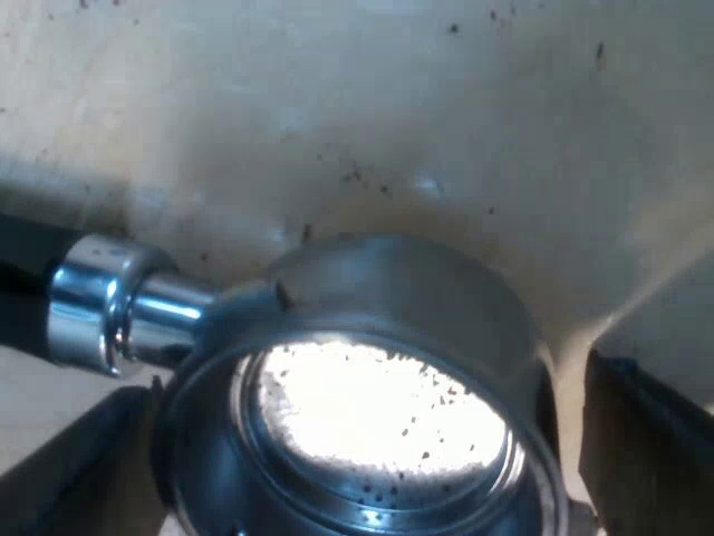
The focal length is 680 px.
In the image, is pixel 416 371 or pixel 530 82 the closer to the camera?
pixel 530 82

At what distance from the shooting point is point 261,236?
0.406 feet

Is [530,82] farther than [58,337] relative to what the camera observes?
No

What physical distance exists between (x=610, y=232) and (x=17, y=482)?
0.274 ft

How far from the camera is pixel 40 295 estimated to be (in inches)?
4.72

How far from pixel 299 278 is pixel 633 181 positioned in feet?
0.163

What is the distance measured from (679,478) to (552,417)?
0.019 m

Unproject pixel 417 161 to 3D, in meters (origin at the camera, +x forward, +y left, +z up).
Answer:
(0.105, -0.008, 0.018)

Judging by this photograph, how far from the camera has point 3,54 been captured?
119 millimetres

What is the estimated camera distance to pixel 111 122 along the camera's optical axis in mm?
120

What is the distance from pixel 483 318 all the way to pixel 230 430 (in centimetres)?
4.6

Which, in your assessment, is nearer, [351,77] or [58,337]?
[351,77]

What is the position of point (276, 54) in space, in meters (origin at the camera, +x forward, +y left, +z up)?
(0.102, 0.014, 0.034)

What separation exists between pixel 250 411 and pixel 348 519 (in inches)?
1.03

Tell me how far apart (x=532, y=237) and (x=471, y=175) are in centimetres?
1.4

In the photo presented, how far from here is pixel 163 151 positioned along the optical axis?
12.0cm

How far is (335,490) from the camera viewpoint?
4.74 inches

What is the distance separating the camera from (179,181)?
0.123 meters

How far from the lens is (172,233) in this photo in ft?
0.428

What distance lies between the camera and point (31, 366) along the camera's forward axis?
17.4 cm

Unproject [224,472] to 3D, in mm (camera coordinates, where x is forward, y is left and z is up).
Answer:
(111, 23, -31)
